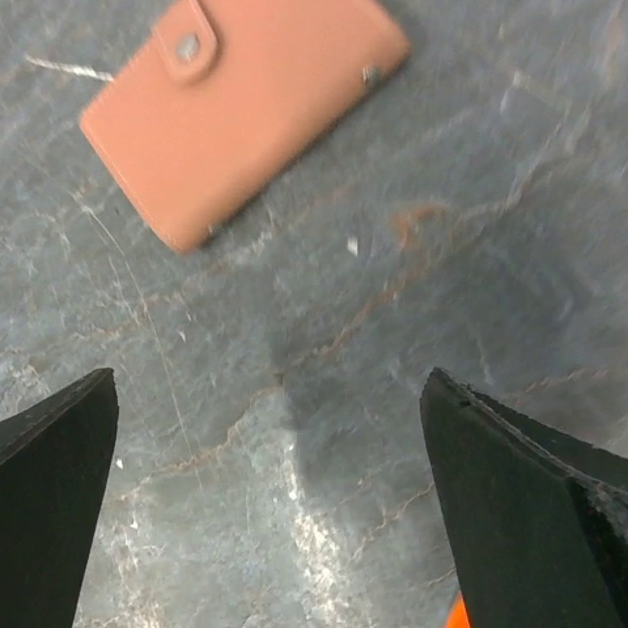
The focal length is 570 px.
> What advance is still needed to bring the fingertips level with the brown cover at (x=247, y=72) (cm)? Tell me briefly.
10.4 cm in the pointing direction.
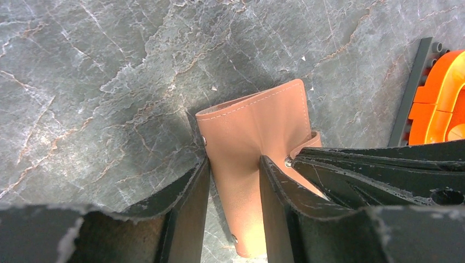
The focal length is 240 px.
> What advance is still needed to bring the fingertips level with the orange toy at (x=436, y=115) (cm)? Tell me briefly.
6.4 cm in the pointing direction.
